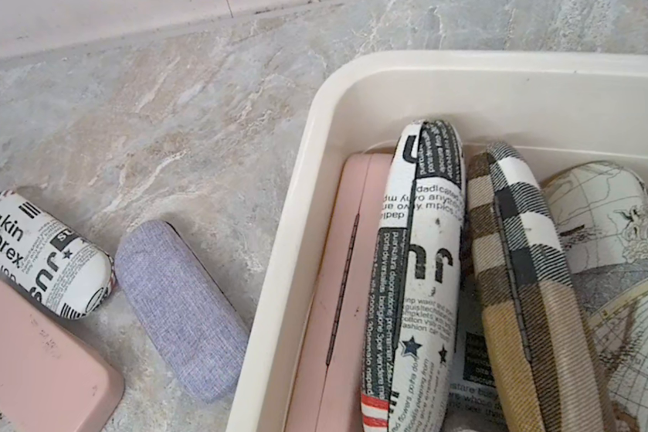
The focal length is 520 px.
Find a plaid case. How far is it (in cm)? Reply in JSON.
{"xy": [547, 374], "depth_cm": 19.8}
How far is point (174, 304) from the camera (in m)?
0.408
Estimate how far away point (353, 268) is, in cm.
26.0
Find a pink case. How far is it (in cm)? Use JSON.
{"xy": [42, 377], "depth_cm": 40.1}
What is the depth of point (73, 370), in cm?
39.9
